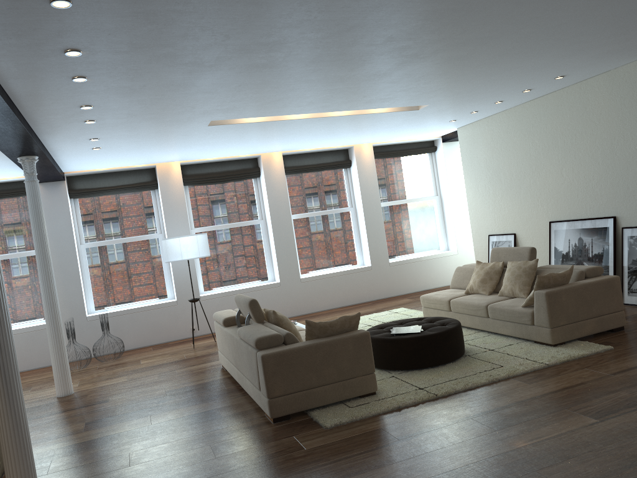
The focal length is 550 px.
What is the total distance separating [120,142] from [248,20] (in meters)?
3.93

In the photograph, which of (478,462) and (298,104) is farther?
(298,104)

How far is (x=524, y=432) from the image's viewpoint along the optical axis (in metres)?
3.69

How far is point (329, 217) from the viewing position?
10732 mm

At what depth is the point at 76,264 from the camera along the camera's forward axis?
8.89 m

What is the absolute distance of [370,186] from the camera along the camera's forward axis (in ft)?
35.0

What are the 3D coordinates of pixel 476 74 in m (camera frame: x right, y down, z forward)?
(1.77, -1.84, 6.18)

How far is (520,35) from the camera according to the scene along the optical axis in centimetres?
493

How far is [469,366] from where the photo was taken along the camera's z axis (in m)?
5.32

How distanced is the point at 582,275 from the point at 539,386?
6.28 feet

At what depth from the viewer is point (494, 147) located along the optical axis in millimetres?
9305

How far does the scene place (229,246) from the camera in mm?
10063

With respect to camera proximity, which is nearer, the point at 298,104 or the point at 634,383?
the point at 634,383

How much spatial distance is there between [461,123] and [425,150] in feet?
5.59

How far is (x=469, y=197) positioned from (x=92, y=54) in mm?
7679

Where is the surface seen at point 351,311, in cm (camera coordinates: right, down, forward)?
(58, 128, 977)

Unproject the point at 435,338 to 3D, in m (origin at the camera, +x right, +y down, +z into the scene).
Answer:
(1.15, 0.98, 5.45)

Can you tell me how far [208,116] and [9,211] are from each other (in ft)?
15.3

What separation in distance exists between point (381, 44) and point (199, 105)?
2114 mm

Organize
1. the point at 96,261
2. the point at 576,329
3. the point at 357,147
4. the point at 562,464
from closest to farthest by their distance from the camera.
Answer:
the point at 562,464, the point at 576,329, the point at 96,261, the point at 357,147

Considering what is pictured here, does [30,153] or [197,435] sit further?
[30,153]

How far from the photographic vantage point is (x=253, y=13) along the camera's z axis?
358cm

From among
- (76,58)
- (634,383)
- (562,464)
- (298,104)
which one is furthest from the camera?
(298,104)
